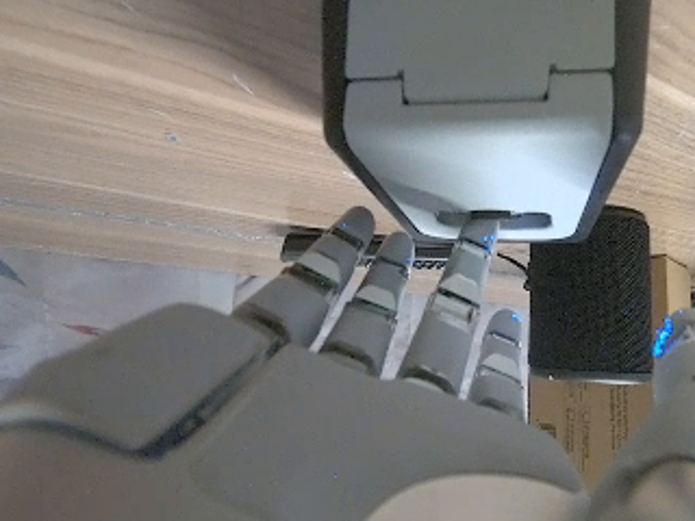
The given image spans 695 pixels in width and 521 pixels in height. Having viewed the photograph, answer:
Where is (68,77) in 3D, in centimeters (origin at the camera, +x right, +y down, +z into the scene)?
(-10.1, -6.4, 21.1)

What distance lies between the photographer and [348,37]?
130 mm

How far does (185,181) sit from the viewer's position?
0.32 meters

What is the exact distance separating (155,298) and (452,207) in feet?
1.90

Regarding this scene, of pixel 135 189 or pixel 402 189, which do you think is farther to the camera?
pixel 135 189

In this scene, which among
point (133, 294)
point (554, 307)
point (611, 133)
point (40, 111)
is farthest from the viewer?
point (133, 294)

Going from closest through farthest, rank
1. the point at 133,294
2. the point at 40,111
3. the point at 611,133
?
the point at 611,133
the point at 40,111
the point at 133,294

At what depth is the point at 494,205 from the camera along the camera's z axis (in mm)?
166

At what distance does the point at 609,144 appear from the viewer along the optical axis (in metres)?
0.11

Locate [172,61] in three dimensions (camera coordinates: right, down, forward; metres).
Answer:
(-0.058, -0.064, 0.188)

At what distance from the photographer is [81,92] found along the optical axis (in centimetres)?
22.3

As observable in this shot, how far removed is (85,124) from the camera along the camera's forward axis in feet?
0.84

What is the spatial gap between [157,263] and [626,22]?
643mm

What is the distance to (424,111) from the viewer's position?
0.12 meters

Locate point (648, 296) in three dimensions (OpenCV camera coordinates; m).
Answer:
(0.190, 0.021, 0.273)

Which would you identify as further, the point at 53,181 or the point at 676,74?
the point at 53,181

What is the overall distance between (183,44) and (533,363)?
24.8 centimetres

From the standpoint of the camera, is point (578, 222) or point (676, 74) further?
point (578, 222)

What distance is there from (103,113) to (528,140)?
198mm

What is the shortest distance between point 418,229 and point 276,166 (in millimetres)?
101

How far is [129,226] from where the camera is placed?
0.48 meters

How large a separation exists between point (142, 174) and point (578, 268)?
0.27m

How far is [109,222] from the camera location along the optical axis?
46.6 centimetres
